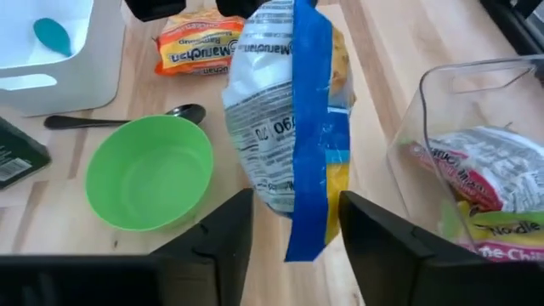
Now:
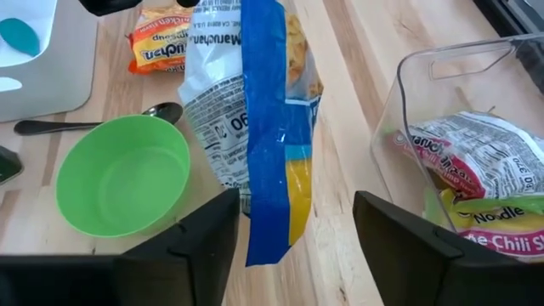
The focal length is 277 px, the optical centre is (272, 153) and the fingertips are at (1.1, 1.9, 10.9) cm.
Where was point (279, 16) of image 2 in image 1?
[327, 30]
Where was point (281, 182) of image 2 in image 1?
[322, 183]
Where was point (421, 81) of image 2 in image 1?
[440, 94]
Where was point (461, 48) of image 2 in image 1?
[480, 65]
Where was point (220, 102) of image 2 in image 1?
[265, 106]
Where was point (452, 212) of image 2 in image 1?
[469, 224]
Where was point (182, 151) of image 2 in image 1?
[205, 152]
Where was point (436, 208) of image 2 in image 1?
[453, 220]
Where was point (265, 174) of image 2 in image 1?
[308, 175]
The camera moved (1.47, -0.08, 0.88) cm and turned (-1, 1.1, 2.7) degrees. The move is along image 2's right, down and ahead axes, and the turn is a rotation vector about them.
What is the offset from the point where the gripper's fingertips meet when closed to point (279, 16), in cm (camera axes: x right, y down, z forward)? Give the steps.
Same point in image 1: (327, 30)
Lens distortion: small
Corrected for the turn = (327, 30) rotated by (1, -1.1, -2.7) degrees = (316, 22)
Parallax in x = 316 - 279 = 37 px
Pixels from centre = 316 - 272 = 44 px
Depth = (focal length × move right - pixels from centre × move ahead) / parallax = (277 × 1.47 - 44 × 0.88) / 37 = (407.19 - 38.72) / 37 = 368.47 / 37 = 10.0 cm
Right of the camera = (x - centre x) × depth / focal length = (279 - 272) × 10.0 / 277 = 0.3 cm
Down from the camera = (y - centre y) × depth / focal length = (16 - 153) × 10.0 / 277 = -4.9 cm
Offset = (right, down, depth) - fingertips = (0.3, -4.9, 10.0) - (1.1, 1.9, 10.9) = (-0.8, -6.8, -0.9) cm
Between the fingers? no
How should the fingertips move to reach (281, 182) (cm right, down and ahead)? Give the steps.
Same point in image 1: (322, 183)
Lens distortion: small
Corrected for the turn = (322, 183) rotated by (1, -1.1, -2.7) degrees = (318, 176)
Parallax in x = 318 - 281 = 37 px
Pixels from centre = 318 - 272 = 46 px
Depth = (focal length × move right - pixels from centre × move ahead) / parallax = (277 × 1.47 - 46 × 0.88) / 37 = (407.19 - 40.48) / 37 = 366.71 / 37 = 9.9 cm
Right of the camera = (x - centre x) × depth / focal length = (281 - 272) × 9.9 / 277 = 0.3 cm
Down from the camera = (y - centre y) × depth / focal length = (182 - 153) × 9.9 / 277 = 1.0 cm
Offset = (right, down, depth) - fingertips = (0.3, 1.0, 9.9) - (1.1, 1.9, 10.9) = (-0.8, -0.9, -1.0) cm
Between the fingers? maybe
